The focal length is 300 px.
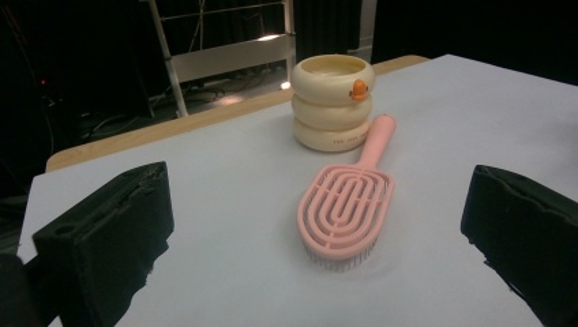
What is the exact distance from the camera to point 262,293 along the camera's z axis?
0.230m

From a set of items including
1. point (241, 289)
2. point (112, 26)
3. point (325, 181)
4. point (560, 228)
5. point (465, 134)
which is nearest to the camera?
point (560, 228)

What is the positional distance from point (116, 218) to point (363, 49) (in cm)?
281.1

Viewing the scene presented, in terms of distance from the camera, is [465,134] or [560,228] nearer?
[560,228]

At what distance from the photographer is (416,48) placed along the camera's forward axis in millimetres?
1303

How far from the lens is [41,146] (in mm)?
1171

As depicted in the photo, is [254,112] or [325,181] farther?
[254,112]

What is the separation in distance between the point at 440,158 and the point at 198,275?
299 mm

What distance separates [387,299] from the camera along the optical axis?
22.1 cm

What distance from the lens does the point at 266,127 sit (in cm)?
44.2

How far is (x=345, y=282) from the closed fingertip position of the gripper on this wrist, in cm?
15.2

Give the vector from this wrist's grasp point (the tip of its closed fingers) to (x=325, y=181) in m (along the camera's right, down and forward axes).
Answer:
(0.024, 0.010, 0.168)

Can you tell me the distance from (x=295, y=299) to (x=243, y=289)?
0.042m

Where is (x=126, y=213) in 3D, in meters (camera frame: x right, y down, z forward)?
(-0.037, 0.011, 0.067)

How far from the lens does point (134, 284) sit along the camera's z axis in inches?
2.75

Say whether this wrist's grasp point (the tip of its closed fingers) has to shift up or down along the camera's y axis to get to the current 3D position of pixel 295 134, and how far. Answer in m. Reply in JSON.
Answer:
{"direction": "up", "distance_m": 0.047}

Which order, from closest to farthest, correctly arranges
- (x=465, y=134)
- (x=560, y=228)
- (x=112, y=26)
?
(x=560, y=228) → (x=465, y=134) → (x=112, y=26)

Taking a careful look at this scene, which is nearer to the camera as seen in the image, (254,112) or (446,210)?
(446,210)

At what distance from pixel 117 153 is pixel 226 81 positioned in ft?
6.593

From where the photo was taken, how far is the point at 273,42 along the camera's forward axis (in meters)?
1.812

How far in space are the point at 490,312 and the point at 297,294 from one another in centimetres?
13.8

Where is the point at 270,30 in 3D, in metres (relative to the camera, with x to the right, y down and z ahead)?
(-0.129, -0.916, 2.032)

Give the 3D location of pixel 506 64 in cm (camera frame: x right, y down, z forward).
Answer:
(70.0, -32.0, 94.7)

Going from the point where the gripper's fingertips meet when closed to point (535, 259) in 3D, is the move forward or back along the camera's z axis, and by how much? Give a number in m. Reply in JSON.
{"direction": "back", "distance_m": 0.046}

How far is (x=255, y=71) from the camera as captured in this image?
7.776ft

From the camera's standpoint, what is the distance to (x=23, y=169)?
114.8 centimetres

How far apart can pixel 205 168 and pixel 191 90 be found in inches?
78.45
